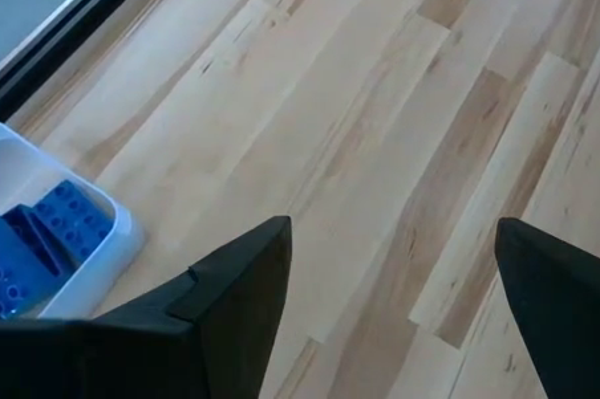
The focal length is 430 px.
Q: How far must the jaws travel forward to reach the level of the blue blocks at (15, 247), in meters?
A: 0.16
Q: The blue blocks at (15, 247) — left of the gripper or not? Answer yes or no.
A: Yes
